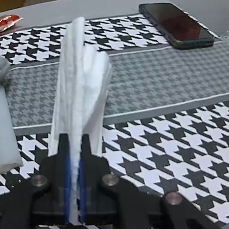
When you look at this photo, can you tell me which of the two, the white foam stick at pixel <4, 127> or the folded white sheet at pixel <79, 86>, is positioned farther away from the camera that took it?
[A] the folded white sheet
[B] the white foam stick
[B]
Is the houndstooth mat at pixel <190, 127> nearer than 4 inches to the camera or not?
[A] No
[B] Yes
[A]
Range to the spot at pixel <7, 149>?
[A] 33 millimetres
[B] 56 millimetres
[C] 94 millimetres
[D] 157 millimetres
[D]
